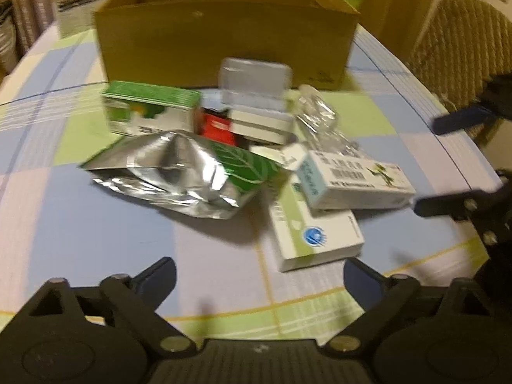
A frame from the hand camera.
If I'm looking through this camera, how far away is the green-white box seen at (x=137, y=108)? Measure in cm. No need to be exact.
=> I'd estimate 28 centimetres.
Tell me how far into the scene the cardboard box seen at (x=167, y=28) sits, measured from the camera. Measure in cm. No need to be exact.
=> About 29 centimetres.
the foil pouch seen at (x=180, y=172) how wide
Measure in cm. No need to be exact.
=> It's about 7 centimetres across.
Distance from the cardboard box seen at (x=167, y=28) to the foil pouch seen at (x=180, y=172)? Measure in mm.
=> It's about 187 millimetres.
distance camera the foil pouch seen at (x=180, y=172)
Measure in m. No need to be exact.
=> About 0.24 metres from the camera.
